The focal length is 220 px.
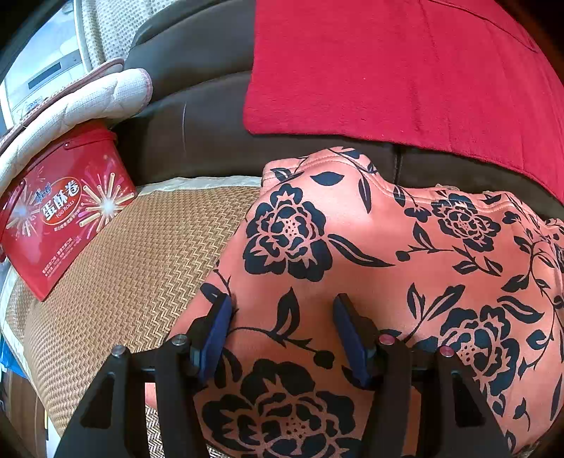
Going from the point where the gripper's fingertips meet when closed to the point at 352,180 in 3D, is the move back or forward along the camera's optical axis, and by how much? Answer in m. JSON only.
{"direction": "forward", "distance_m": 0.035}

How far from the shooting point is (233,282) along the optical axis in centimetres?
13.3

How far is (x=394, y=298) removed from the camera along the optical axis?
0.387ft

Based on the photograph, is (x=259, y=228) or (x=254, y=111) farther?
(x=254, y=111)

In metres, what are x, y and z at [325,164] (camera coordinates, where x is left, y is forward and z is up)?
(-0.038, 0.172, 0.065)

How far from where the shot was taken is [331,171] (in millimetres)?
167

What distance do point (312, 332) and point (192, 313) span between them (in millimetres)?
72

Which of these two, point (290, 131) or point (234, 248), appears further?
point (290, 131)

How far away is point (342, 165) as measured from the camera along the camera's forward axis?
0.169 meters

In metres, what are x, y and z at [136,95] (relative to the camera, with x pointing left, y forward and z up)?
(0.261, 0.259, 0.265)

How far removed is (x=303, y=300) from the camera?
0.123 meters

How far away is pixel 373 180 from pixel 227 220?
15.3 cm

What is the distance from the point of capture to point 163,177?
376mm

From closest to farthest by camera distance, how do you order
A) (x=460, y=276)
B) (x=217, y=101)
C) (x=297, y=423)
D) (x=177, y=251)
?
(x=297, y=423)
(x=460, y=276)
(x=177, y=251)
(x=217, y=101)

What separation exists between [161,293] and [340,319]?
15.8cm

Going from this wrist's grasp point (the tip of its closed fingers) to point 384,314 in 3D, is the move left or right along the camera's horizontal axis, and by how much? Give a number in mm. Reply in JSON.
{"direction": "right", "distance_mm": 62}

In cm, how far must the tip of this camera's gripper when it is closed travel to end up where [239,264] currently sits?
3.5

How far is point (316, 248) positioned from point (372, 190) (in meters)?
0.082

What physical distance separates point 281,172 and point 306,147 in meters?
0.118

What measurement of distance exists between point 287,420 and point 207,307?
8.0cm

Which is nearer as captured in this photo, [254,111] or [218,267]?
[218,267]

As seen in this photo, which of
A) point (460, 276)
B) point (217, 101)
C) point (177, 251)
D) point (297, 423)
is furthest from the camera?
point (217, 101)

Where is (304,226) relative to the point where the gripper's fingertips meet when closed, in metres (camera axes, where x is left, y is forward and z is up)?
(-0.017, 0.024, 0.045)

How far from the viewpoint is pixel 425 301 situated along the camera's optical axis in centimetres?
11.2

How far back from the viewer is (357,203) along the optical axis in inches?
6.45

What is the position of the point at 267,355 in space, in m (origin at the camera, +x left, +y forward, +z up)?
(0.007, 0.102, -0.059)

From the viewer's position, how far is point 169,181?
1.191 ft
